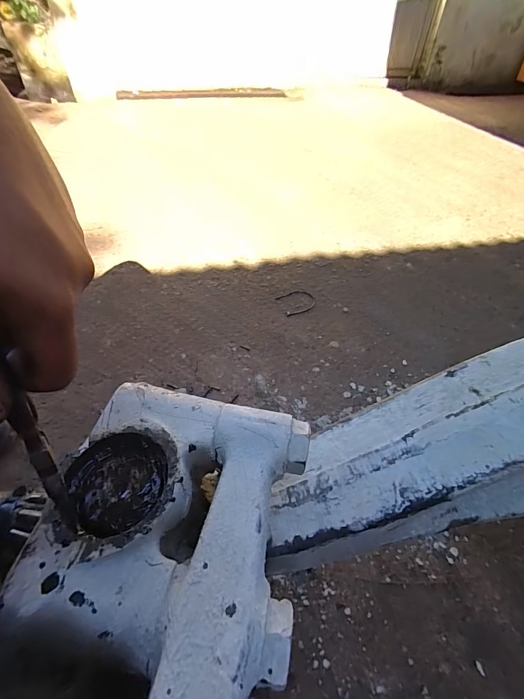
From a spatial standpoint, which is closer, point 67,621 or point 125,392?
point 67,621

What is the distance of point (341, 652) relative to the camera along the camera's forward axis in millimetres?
407

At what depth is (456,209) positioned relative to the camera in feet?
4.135

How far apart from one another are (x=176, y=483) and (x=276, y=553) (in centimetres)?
12.2

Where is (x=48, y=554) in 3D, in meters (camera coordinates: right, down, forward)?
(-0.121, 0.115, 0.198)

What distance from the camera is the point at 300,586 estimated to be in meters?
0.451

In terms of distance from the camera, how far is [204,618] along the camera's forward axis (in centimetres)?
18.0

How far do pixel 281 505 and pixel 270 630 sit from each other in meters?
0.120

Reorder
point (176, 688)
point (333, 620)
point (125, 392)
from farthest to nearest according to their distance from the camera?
point (333, 620), point (125, 392), point (176, 688)

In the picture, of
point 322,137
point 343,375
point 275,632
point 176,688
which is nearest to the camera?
point 176,688

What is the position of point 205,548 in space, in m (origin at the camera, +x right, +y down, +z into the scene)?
(-0.033, 0.117, 0.206)

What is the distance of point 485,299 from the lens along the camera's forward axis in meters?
0.882

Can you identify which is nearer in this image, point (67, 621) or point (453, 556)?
point (67, 621)

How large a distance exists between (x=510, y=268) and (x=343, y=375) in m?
0.670

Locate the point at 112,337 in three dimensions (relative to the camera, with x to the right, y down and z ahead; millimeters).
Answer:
(-322, -25, 751)

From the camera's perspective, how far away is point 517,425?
0.257 metres

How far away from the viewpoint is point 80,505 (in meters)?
0.231

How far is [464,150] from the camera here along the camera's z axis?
1.674 metres

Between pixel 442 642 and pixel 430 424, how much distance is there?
1.063 ft

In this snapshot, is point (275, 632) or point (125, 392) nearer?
point (275, 632)

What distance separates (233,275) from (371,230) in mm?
496

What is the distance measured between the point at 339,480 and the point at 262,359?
441 mm

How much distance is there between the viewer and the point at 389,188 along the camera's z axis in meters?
1.365
